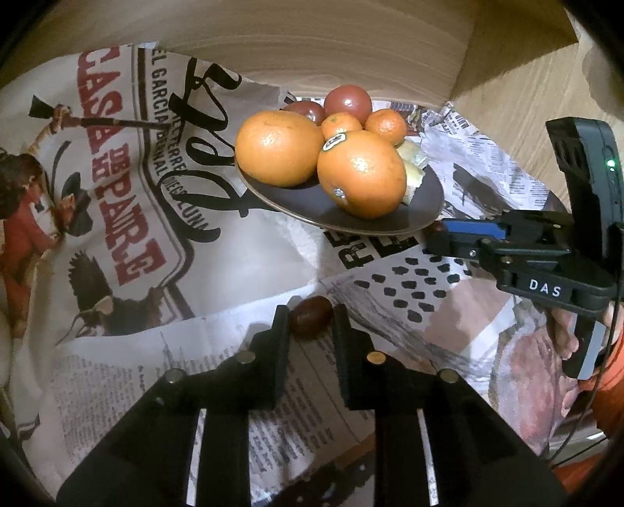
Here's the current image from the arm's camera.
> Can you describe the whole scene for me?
A dark plate of oranges and tomatoes sits on a surface covered with printed paper, some of it with large lettering and illustrations. In the foreground, a black gripper is closing around a small dark reddish-brown item. On the right, a hand holds another black device marked DAS, and there is light wood behind the plate.
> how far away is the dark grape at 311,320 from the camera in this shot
11.5 cm
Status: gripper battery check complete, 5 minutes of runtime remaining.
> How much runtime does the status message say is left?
The status message says 5 minutes of runtime are left.
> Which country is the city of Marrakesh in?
Morocco
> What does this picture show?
It shows a black gripper holding a small dark reddish-brown item over printed paper, with a plate of fruit behind it and another hand-held device at the right.
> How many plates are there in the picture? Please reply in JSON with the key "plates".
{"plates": 1}
